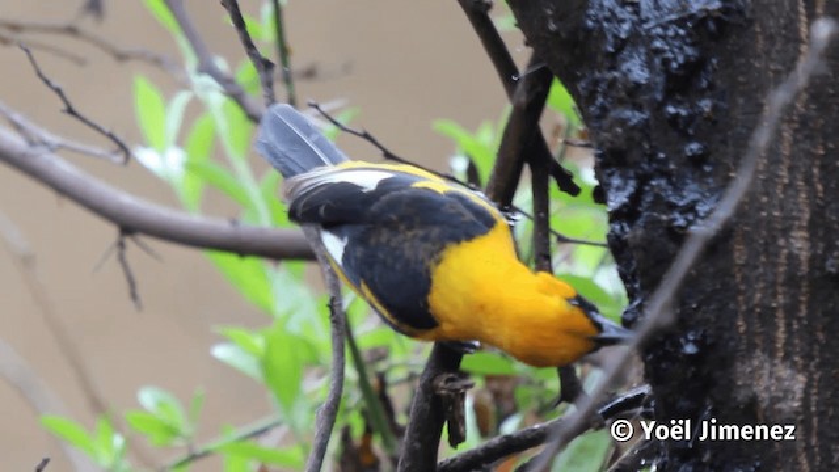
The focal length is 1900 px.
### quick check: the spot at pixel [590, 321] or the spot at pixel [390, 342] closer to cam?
The spot at pixel [590, 321]

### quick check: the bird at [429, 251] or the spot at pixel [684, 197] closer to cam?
The spot at pixel [684, 197]

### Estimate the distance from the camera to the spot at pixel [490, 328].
79.1 centimeters

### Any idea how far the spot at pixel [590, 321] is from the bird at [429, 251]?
13.7 centimeters

